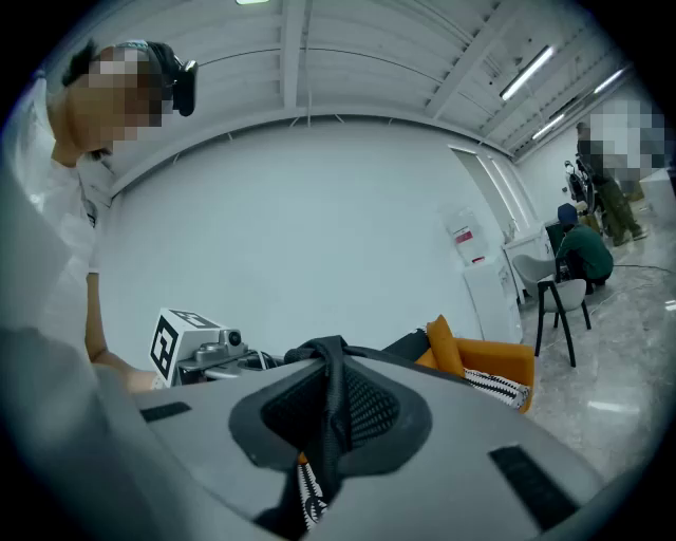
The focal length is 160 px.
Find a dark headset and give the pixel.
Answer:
(177,81)

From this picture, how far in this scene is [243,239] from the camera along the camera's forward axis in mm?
888

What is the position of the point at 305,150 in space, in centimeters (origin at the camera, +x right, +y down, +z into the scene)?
(-27.0, -101.5, 112.8)

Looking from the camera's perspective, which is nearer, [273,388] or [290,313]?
[273,388]

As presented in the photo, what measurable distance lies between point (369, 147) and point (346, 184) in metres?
0.59

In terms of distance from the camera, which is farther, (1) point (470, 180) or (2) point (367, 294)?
(1) point (470, 180)

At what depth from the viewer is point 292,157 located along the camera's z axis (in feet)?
3.56

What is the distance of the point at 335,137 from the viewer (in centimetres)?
122.9

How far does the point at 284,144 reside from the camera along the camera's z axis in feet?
3.64

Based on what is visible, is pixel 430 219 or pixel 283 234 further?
pixel 430 219

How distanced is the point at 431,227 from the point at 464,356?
3.206 feet

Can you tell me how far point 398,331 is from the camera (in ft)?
3.12

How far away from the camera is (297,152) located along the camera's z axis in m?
1.11

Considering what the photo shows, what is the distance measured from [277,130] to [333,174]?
0.78 m

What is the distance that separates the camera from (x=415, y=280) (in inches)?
41.47

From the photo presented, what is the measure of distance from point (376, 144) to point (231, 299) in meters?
1.80

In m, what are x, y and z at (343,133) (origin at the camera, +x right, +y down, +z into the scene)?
(0.054, -1.351, 1.267)

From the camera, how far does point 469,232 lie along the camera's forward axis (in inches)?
39.50
